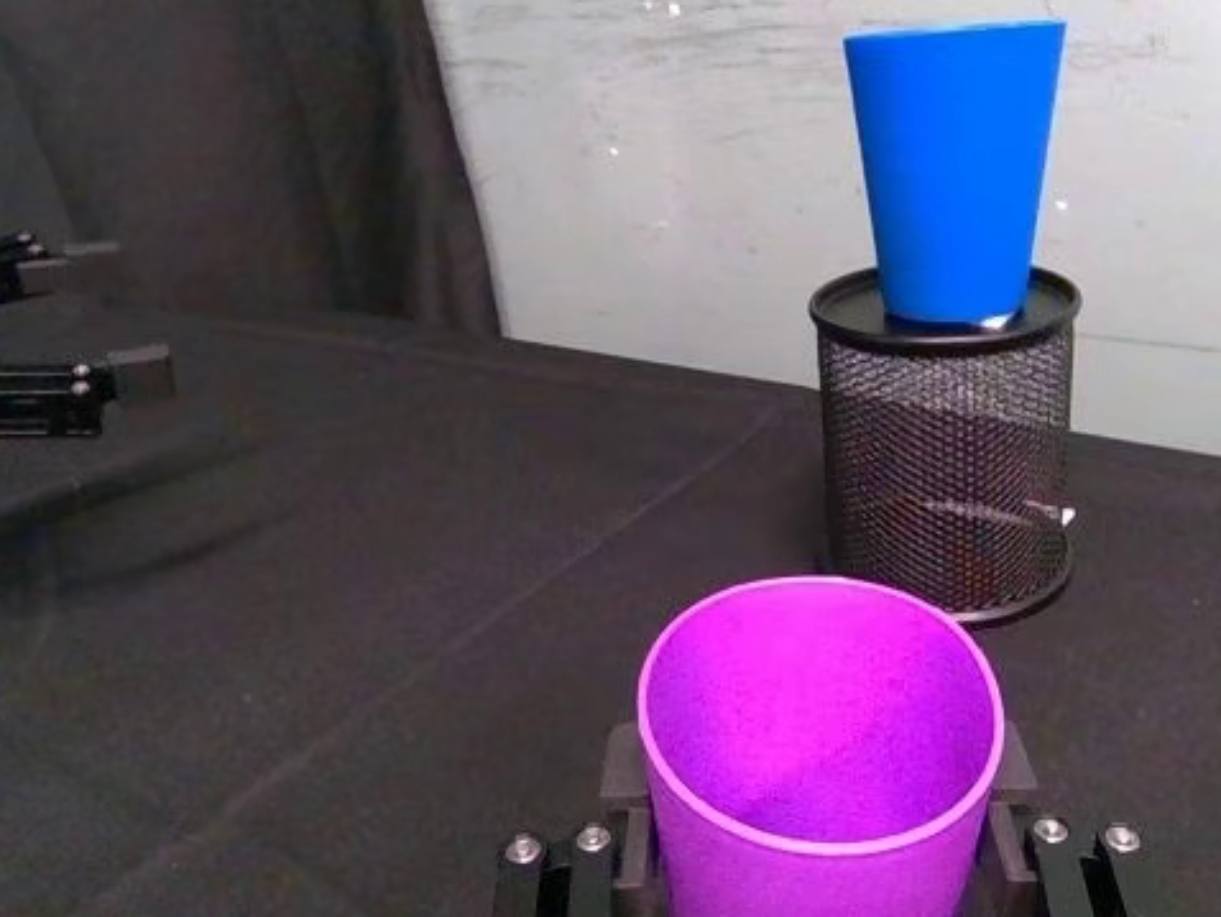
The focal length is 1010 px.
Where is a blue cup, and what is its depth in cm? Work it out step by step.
Location: (954, 103)
Opposite edges: (867, 182), (1043, 169)
Size in the image = √((1043 − 867)² + (182 − 169)²) = 176 px
Real size ≈ 5.0 cm
Distance from the camera = focal length × real size / size in the image = 1010 × 5.0 / 176 = 28.7 cm
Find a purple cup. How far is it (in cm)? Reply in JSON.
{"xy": [818, 713], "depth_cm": 16.9}
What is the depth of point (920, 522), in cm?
31.5
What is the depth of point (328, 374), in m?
0.61
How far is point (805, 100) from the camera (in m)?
0.78
